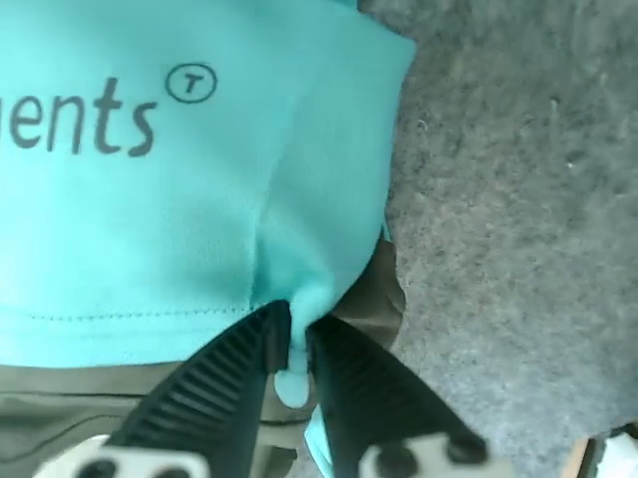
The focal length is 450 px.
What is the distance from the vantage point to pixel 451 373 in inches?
7.30

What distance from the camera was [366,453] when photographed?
0.078 meters

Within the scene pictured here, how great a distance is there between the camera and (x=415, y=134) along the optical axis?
0.161 m

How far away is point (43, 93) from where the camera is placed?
11.1cm

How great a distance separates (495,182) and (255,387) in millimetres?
115

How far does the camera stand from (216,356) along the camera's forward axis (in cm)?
10.5

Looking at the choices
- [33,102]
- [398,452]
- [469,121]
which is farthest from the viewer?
[469,121]

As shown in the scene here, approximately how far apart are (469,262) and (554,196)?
1.51 inches

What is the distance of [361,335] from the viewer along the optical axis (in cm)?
11.7

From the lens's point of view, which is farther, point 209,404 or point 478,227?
point 478,227

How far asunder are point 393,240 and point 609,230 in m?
0.079

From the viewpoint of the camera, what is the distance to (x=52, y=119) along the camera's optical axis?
4.38 inches

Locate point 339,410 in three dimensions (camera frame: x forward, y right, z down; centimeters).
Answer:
(9.1, 0.6, 3.5)

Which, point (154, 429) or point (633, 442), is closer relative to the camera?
point (154, 429)

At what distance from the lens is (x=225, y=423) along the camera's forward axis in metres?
0.085

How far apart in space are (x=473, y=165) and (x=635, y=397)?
114 millimetres

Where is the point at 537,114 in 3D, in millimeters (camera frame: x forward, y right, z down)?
(157, 79, -42)
